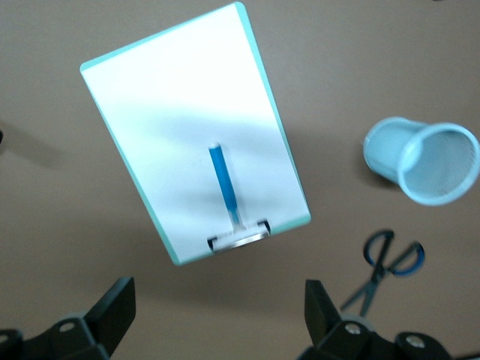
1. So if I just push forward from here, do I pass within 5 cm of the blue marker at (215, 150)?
Nope
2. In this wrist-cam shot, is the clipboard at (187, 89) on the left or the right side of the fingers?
left
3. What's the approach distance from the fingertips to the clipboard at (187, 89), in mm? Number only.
234
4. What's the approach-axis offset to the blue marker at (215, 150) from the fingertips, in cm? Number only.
23.6
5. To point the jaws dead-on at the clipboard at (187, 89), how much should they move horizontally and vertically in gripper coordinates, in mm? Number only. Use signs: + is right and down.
(-57, -153)
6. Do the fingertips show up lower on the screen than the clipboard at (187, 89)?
Yep
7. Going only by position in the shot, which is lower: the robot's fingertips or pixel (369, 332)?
Pixel (369, 332)
